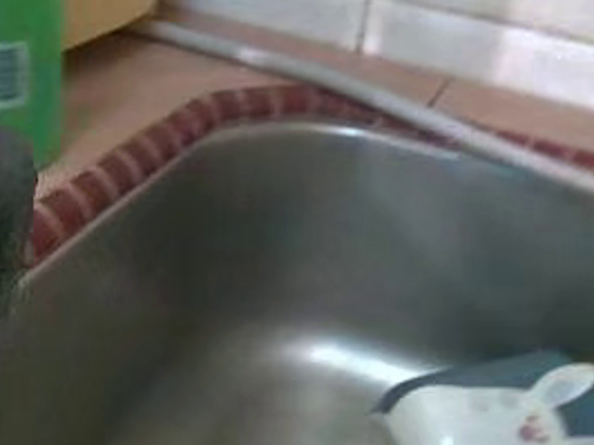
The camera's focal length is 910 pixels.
Q: I'd like the distance from the camera to the surface at [474, 289]. A rough figure will do.
A: 47 cm
Q: The surface at [36, 287] nearer to the lens than the surface at [190, 197]? Return a boolean.
A: true
Q: Roughly how much farther back than the surface at [463, 439] is the surface at [322, 370]? A rough figure will do.
A: 10 cm
Q: What distance separates the surface at [257, 240] from the surface at [36, 287]? A rough figure will do.
A: 16 cm
Q: Of the surface at [103, 264] and the surface at [257, 240], which one is farther from the camera?
A: the surface at [257, 240]
Q: So how far is the surface at [103, 264] from the surface at [190, 197]? A rough figure will do.
A: 7 cm
